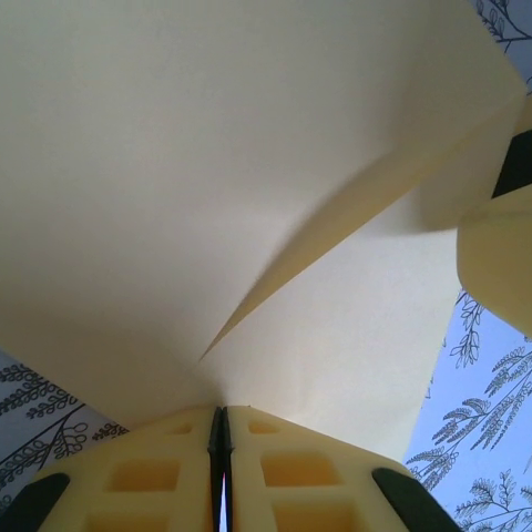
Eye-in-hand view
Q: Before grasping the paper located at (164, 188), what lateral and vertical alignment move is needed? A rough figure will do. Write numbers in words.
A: Left zero inches; up two inches
